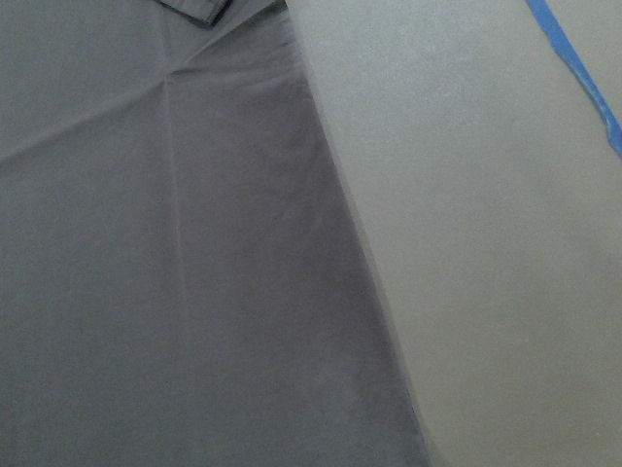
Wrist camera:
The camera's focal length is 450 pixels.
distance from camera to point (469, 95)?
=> 281 millimetres.
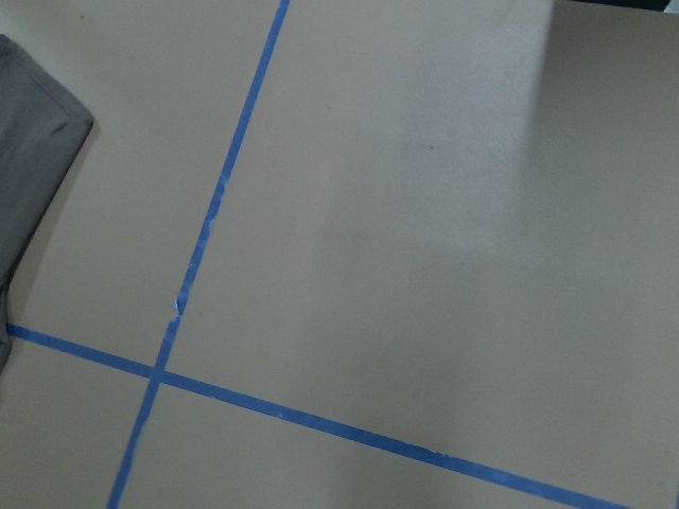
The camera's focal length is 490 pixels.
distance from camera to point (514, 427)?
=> 360 millimetres.
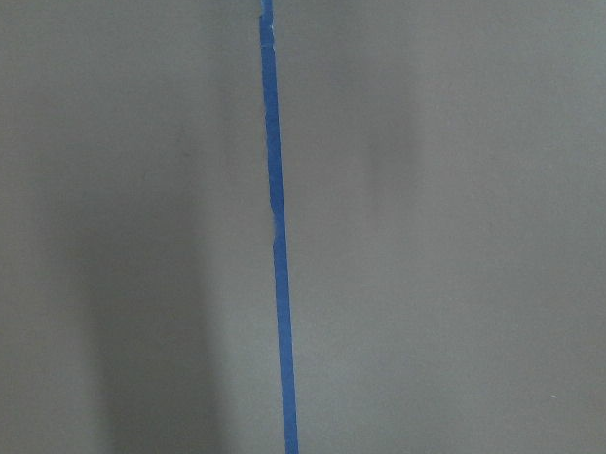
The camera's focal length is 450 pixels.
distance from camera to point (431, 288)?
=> 337 millimetres.
